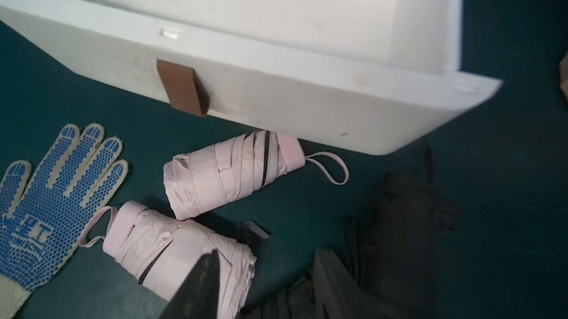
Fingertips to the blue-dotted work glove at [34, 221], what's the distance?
Around 34.3 centimetres to the blue-dotted work glove at [34, 221].
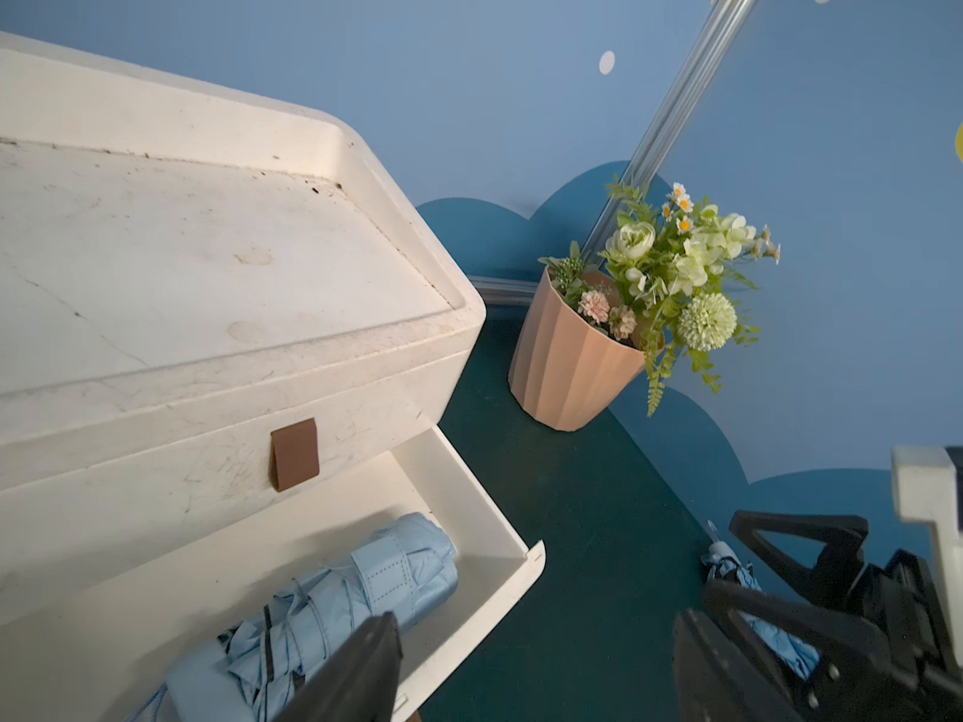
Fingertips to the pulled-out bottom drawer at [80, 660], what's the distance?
Around 27.3 centimetres to the pulled-out bottom drawer at [80, 660].
